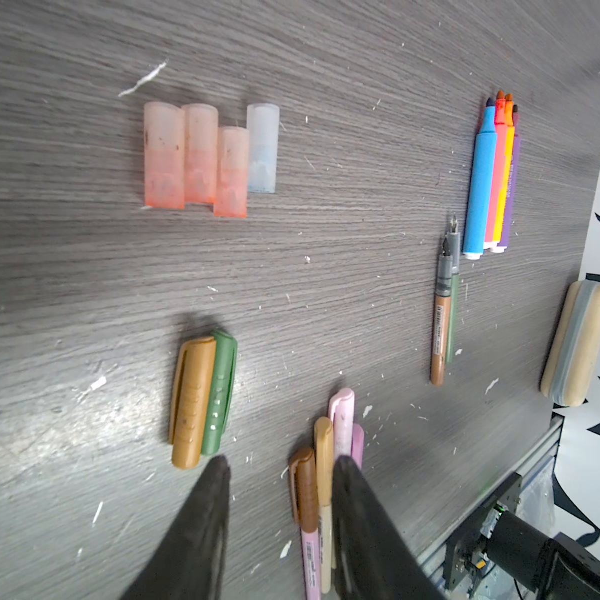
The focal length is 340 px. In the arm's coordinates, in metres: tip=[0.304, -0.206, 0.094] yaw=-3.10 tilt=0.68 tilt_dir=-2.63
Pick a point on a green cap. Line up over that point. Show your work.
Green cap: at (224, 367)
Going straight down, the gripper lands at: (180, 383)
Offset right in the image ≈ 0.021 m
Offset up in the image ≈ 0.002 m
Image right, in the arm's axes = (cos(yaw), sin(yaw)) = (cos(-3.10), sin(-3.10)) = (-0.999, -0.042)
Image up, in the arm's axes = (-sin(yaw), cos(yaw)) = (0.042, -0.999)
Move = offset right × image right + offset up × image up = 0.021 × (-0.999, -0.042) + 0.002 × (0.042, -0.999) = (-0.021, -0.003) m
Target = tip + move = (0.304, -0.206) + (-0.021, -0.003) = (0.283, -0.209) m
Length of the move = √((-0.021)² + (-0.003)²) = 0.021 m
Lined up before the move (within 0.02 m)? 0.021 ≥ 0.02, so no
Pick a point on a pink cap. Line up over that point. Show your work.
Pink cap: at (164, 123)
Going straight down, the gripper lands at: (180, 383)
Offset right in the image ≈ -0.003 m
Offset up in the image ≈ 0.101 m
Image right, in the arm's axes = (cos(yaw), sin(yaw)) = (cos(-3.10), sin(-3.10)) = (-0.999, -0.042)
Image up, in the arm's axes = (-sin(yaw), cos(yaw)) = (0.042, -0.999)
Move = offset right × image right + offset up × image up = -0.003 × (-0.999, -0.042) + 0.101 × (0.042, -0.999) = (0.007, -0.101) m
Target = tip + move = (0.304, -0.206) + (0.007, -0.101) = (0.311, -0.307) m
Length of the move = √(0.007² + (-0.101)²) = 0.101 m
Lined up before the move (within 0.02 m)? 0.101 ≥ 0.02, so no
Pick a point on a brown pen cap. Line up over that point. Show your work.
Brown pen cap: at (301, 463)
Going straight down, the gripper lands at: (180, 383)
Offset right in the image ≈ 0.075 m
Offset up in the image ≈ -0.072 m
Image right, in the arm's axes = (cos(yaw), sin(yaw)) = (cos(-3.10), sin(-3.10)) = (-0.999, -0.042)
Image up, in the arm's axes = (-sin(yaw), cos(yaw)) = (0.042, -0.999)
Move = offset right × image right + offset up × image up = 0.075 × (-0.999, -0.042) + (-0.072) × (0.042, -0.999) = (-0.078, 0.069) m
Target = tip + move = (0.304, -0.206) + (-0.078, 0.069) = (0.226, -0.137) m
Length of the move = √((-0.078)² + 0.069²) = 0.104 m
Lined up before the move (within 0.02 m)? 0.104 ≥ 0.02, so no
